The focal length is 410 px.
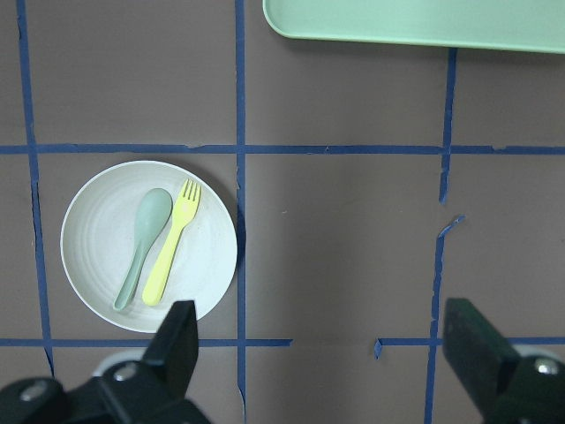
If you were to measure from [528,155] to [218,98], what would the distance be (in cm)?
36.3

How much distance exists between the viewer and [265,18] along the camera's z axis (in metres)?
0.450

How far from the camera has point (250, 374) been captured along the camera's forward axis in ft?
1.694

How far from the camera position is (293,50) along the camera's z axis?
0.456m

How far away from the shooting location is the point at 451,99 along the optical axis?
0.467m

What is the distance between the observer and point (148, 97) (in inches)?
18.18

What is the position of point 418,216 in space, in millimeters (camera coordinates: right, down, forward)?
(153, 8, 488)

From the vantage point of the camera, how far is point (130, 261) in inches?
19.34

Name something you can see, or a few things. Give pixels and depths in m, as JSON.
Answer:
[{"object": "plate", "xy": [93, 264], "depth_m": 0.490}, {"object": "fork", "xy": [171, 257], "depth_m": 0.481}]

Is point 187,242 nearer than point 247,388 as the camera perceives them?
Yes

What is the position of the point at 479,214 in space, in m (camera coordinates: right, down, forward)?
(0.225, 0.004, 0.489)

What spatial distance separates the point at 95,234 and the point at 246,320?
0.675 ft

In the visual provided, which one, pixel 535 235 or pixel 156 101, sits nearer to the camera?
pixel 156 101

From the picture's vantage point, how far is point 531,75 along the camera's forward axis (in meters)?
0.464

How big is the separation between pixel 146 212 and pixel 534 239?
46.0cm

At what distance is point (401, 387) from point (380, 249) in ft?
0.599

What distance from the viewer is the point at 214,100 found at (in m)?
0.463
